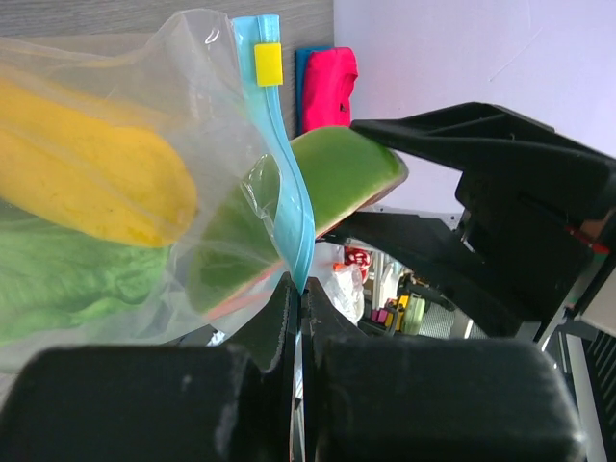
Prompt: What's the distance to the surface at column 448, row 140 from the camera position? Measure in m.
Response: 0.176

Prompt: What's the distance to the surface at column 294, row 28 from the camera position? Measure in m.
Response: 0.597

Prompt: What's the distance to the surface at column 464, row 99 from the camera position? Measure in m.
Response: 0.756

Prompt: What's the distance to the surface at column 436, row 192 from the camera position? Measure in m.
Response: 0.891

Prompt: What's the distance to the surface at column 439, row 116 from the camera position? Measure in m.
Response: 0.210

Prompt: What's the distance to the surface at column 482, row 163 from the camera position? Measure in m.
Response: 0.169

